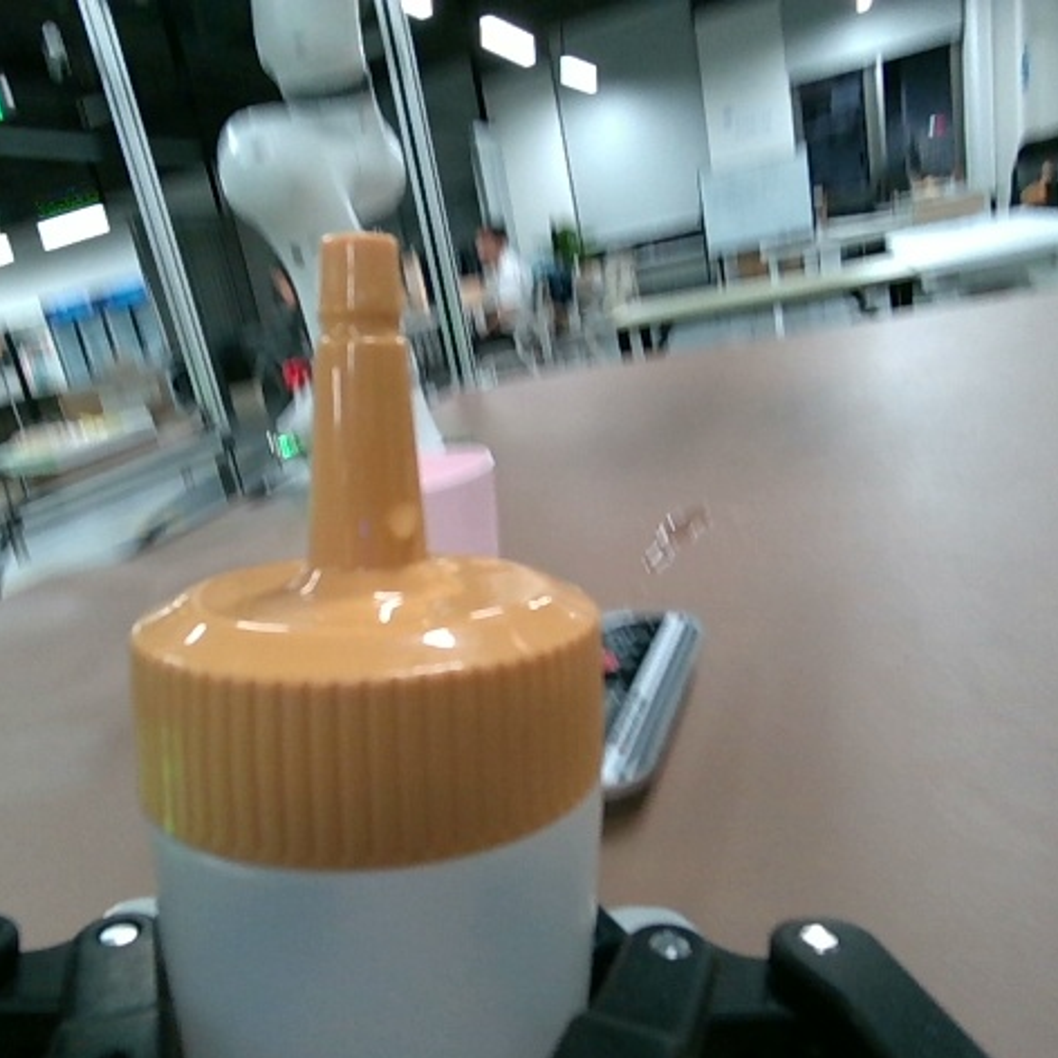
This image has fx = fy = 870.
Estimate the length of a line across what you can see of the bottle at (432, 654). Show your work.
Real size ≈ 5.0 cm
Endpoints: (133, 654), (597, 654)
Apparent size = 597 − 133 = 464 px
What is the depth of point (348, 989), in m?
0.083
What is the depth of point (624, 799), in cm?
32.7
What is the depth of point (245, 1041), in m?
0.086
